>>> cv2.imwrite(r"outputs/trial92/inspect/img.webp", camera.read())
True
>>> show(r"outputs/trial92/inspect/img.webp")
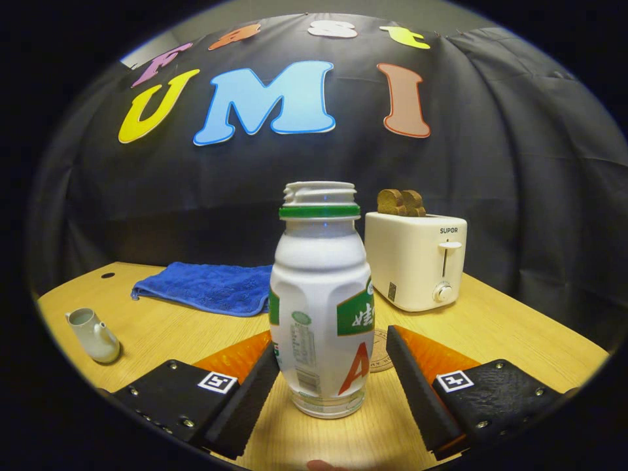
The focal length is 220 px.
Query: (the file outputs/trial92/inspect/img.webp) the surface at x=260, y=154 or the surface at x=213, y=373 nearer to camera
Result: the surface at x=213, y=373
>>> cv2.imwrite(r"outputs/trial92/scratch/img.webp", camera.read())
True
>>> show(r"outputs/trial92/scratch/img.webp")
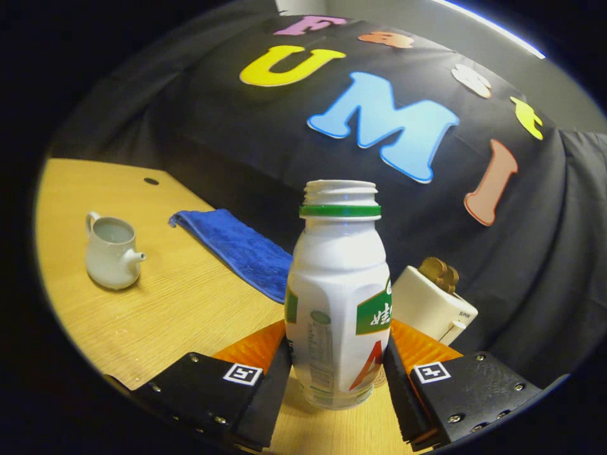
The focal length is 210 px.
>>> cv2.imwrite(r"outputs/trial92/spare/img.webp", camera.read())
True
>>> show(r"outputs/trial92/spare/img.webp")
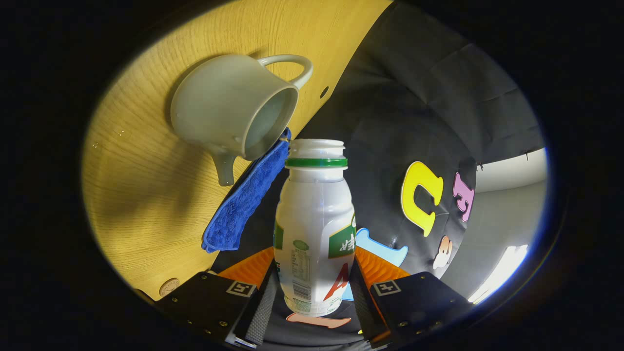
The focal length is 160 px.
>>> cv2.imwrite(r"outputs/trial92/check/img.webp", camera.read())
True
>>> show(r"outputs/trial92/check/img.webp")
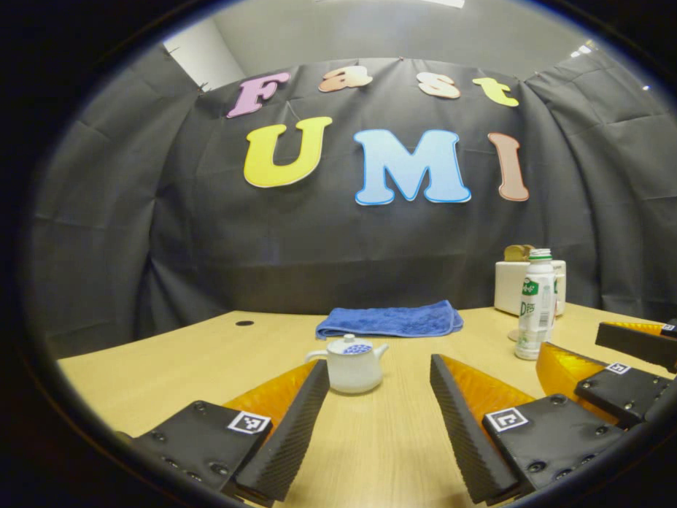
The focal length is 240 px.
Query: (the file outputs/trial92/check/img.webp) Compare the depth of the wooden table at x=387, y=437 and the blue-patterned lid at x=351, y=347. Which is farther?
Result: the blue-patterned lid
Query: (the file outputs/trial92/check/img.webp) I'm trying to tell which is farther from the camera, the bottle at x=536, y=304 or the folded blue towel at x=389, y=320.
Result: the folded blue towel
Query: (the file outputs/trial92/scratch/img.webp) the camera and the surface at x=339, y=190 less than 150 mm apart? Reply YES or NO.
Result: YES
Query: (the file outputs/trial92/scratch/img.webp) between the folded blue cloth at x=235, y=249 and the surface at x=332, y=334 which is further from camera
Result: the folded blue cloth at x=235, y=249
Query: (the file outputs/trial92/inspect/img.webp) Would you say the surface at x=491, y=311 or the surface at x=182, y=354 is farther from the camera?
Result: the surface at x=491, y=311
